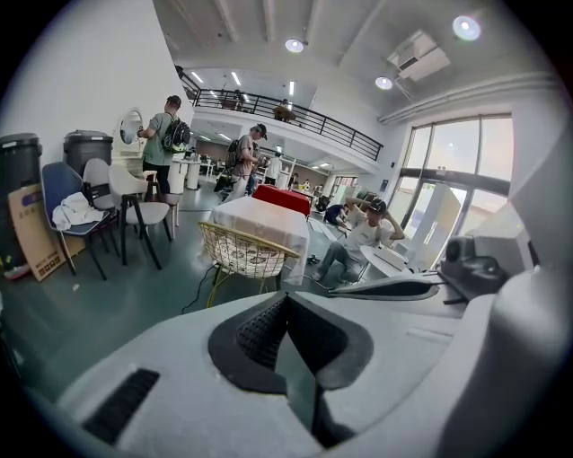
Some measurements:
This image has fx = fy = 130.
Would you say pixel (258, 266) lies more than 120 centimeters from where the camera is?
No
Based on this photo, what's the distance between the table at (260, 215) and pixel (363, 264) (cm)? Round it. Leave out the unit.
123
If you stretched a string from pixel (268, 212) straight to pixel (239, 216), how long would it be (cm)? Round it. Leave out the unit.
31
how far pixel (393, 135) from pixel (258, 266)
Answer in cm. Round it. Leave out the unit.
619
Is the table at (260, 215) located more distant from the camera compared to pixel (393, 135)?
No
